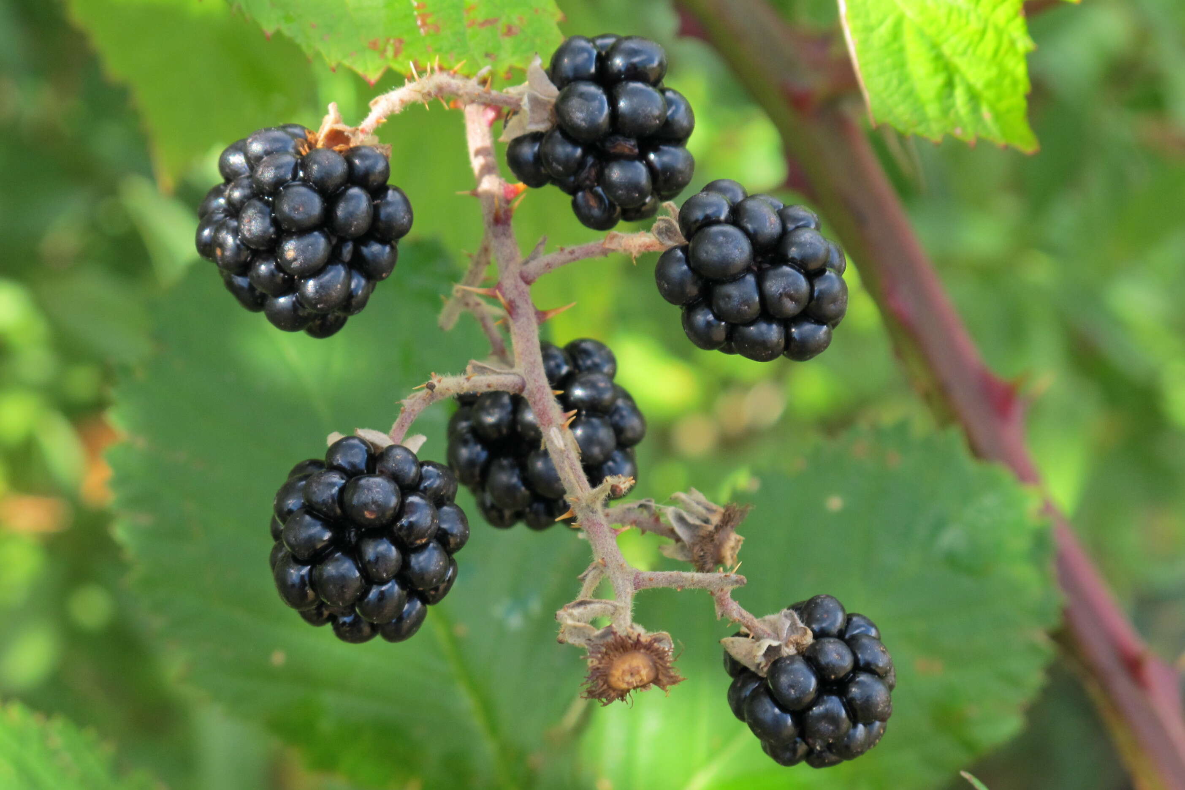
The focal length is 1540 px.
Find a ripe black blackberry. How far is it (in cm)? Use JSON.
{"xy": [301, 227], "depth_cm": 14.1}
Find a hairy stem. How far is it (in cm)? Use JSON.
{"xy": [531, 347], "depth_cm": 14.6}
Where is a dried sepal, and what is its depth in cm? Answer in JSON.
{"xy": [628, 663], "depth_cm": 13.5}
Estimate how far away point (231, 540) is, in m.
0.19
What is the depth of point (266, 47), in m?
0.21
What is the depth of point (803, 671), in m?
0.14
